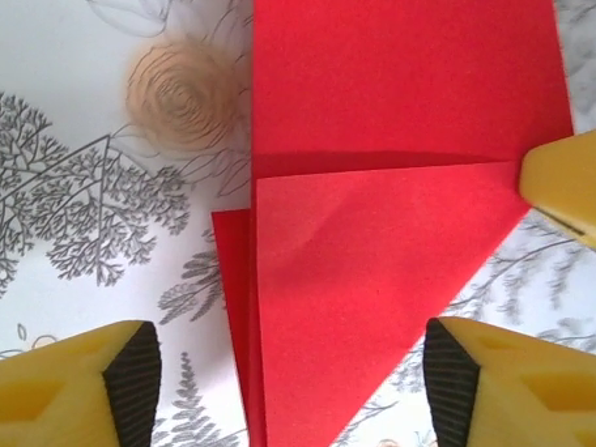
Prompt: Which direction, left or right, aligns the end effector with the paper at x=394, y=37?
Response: My answer: right.

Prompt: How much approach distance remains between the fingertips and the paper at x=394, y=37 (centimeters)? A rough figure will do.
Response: The paper at x=394, y=37: 9 centimeters.

